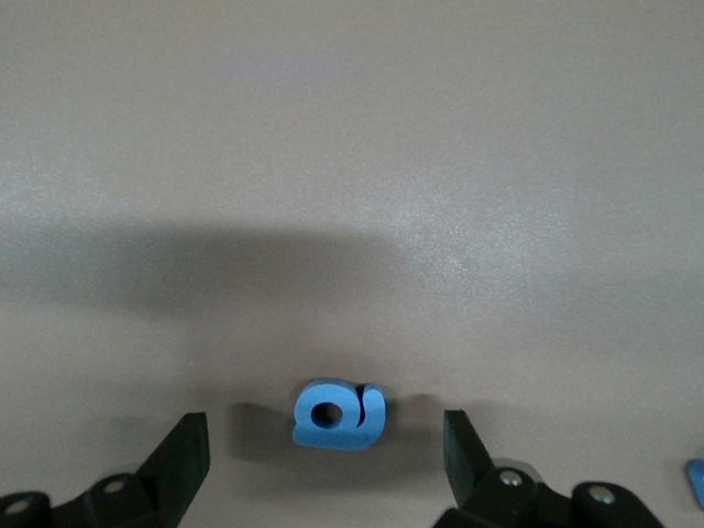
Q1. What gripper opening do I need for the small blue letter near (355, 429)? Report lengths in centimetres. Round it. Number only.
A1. 3

